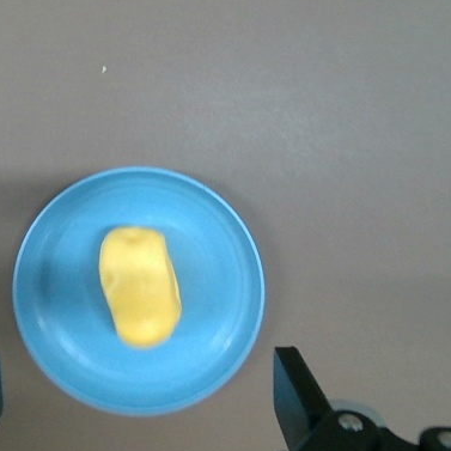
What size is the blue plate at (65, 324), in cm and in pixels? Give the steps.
True size ≈ 19.6 cm
Opposite edges: (13, 291), (263, 291)
Size in pixels = 263 - 13 = 250 px
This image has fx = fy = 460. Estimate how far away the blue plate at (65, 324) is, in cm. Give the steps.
Depth = focal length × true size / size in pixels = 460 × 19.6 / 250 = 36.1 cm
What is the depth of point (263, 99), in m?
0.369
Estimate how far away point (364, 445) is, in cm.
9.7
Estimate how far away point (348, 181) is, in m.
0.372
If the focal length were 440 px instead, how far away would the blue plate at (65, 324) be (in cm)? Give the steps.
Depth = focal length × true size / size in pixels = 440 × 19.6 / 250 = 34.5 cm
